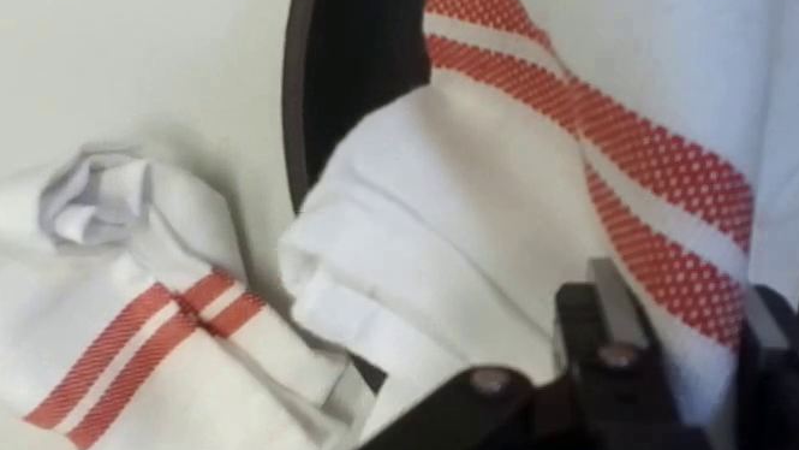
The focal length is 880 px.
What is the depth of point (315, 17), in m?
0.266
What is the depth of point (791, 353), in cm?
13.4
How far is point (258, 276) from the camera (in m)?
0.356
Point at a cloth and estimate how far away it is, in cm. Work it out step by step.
Pixel: (127, 345)
Edges: (29, 422), (240, 266)
Size in the image = √((240 - 29)² + (422 - 266)²) = 262 px
True size ≈ 9.1 cm
Depth = focal length × true size / size in the image = 880 × 9.1 / 262 = 30.6 cm
